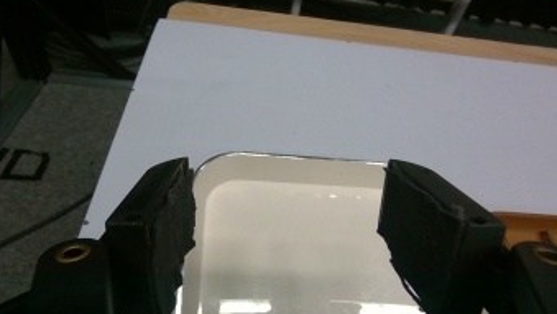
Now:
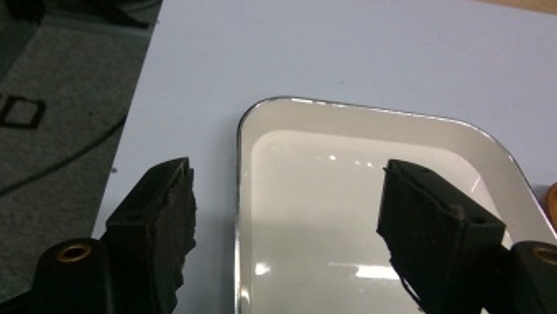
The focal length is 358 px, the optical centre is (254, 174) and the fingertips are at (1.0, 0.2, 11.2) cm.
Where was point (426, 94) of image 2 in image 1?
[374, 142]
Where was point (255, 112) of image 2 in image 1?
[210, 165]
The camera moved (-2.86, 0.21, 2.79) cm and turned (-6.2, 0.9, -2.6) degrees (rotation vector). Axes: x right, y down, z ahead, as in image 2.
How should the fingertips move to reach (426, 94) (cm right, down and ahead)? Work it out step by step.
Same point in image 1: (374, 142)
Lens distortion: small
Without the rotation = (374, 142) rotated by (6.2, -0.9, 2.6) degrees = (372, 108)
Disparity in x = 372 - 426 = -54 px
Pixels from centre = 372 - 254 = 118 px
Depth = (focal length * move right - pixels from centre * move ahead) / disparity = (358 * (-2.86) - 118 * 2.79) / (-54) = (-1023.88 - 329.22) / (-54) = -1353.1 / (-54) = 25.1 cm
Right of the camera = (x - centre x) * depth / focal length = (426 - 254) * 25.1 / 358 = 12.1 cm
Down from the camera = (y - centre y) * depth / focal length = (94 - 174) * 25.1 / 358 = -5.6 cm
Offset = (right, down, depth) - fingertips = (12.1, -5.6, 25.1) - (1.0, 0.2, 11.2) = (11.1, -5.8, 13.9) cm
Between the fingers? no
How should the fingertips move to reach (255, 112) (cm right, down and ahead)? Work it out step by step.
Same point in image 1: (210, 165)
Lens distortion: small
Without the rotation = (210, 165) rotated by (6.2, -0.9, 2.6) degrees = (205, 124)
Disparity in x = 205 - 255 = -50 px
Pixels from centre = 205 - 254 = -49 px
Depth = (focal length * move right - pixels from centre * move ahead) / disparity = (358 * (-2.86) - (-49) * 2.79) / (-50) = (-1023.88 - (-136.71)) / (-50) = -887.17 / (-50) = 17.7 cm
Right of the camera = (x - centre x) * depth / focal length = (255 - 254) * 17.7 / 358 = 0.0 cm
Down from the camera = (y - centre y) * depth / focal length = (112 - 174) * 17.7 / 358 = -3.1 cm
Offset = (right, down, depth) - fingertips = (0.0, -3.1, 17.7) - (1.0, 0.2, 11.2) = (-1.0, -3.3, 6.5) cm
Between the fingers? no
